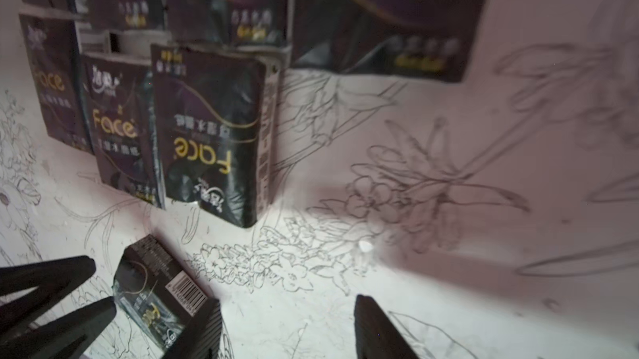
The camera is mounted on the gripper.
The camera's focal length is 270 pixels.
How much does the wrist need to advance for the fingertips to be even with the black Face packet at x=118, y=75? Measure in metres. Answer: 0.053 metres
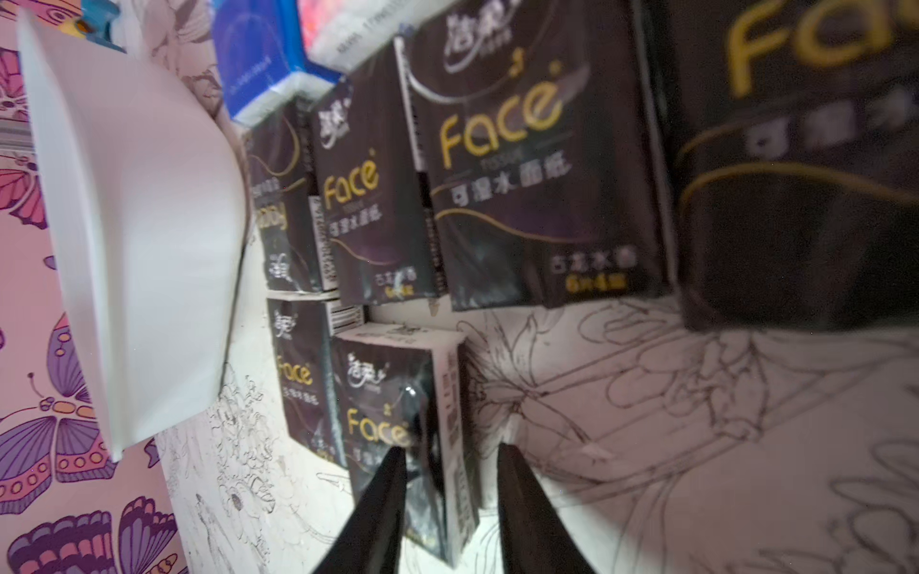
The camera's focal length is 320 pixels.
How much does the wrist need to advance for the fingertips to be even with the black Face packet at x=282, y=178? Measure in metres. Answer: 0.054 metres
